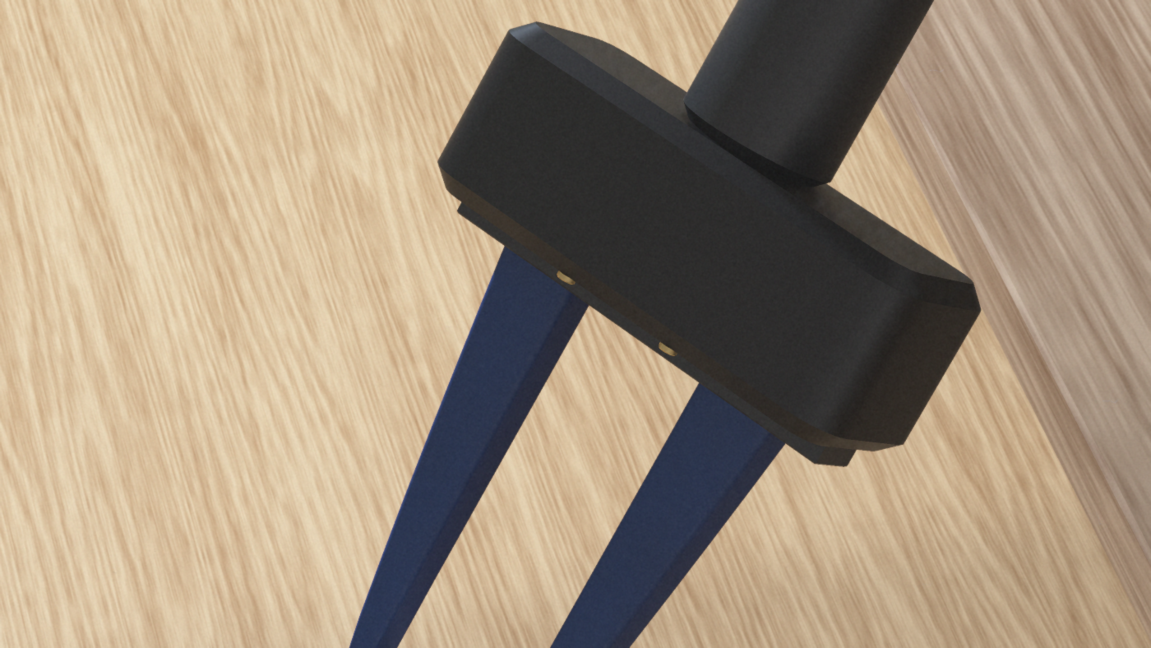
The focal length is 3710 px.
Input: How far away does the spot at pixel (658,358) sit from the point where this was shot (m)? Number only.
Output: 2.36
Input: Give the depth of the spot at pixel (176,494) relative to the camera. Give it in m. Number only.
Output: 2.24
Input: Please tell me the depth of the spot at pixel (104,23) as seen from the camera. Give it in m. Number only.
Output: 2.54
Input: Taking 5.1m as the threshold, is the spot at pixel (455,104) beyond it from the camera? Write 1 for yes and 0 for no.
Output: 0
